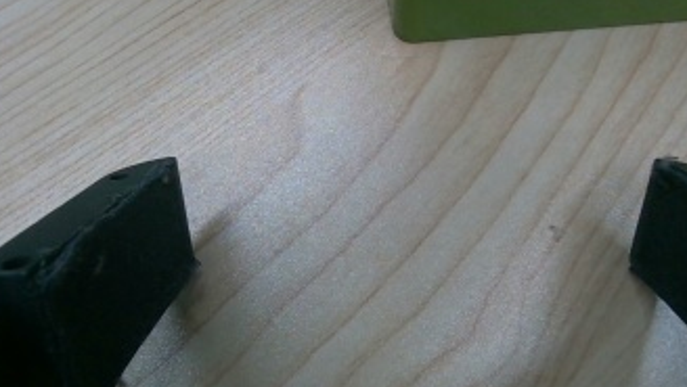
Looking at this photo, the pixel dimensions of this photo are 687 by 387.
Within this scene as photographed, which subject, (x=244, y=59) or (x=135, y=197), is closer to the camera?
(x=135, y=197)

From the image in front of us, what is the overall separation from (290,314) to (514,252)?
50 millimetres

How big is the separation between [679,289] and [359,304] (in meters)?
0.059

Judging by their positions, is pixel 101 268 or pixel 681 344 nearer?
pixel 101 268

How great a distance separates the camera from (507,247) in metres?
0.097

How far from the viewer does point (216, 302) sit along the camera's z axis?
9.8 centimetres

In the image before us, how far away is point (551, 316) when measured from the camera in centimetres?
9.2

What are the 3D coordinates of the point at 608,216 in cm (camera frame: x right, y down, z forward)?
(6.0, 0.5, 9.9)

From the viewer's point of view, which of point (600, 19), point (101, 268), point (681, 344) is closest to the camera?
point (101, 268)

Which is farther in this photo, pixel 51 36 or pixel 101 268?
pixel 51 36

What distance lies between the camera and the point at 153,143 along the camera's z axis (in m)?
0.112

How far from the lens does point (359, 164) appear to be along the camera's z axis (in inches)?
4.22

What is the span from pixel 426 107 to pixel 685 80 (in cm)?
6.8

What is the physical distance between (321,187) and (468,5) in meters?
0.056

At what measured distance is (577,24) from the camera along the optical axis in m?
0.114

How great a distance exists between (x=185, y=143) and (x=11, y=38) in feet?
0.197

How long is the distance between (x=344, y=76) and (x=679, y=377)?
10.0 cm

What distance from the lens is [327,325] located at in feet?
0.309

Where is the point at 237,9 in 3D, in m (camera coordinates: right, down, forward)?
(-0.029, -0.051, 0.126)

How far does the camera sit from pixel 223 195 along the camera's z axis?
0.106 m

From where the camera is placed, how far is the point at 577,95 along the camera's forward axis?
0.361ft

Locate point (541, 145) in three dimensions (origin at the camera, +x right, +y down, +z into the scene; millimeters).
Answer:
(48, -12, 106)

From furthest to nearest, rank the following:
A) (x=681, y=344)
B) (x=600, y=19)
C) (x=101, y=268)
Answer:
1. (x=600, y=19)
2. (x=681, y=344)
3. (x=101, y=268)
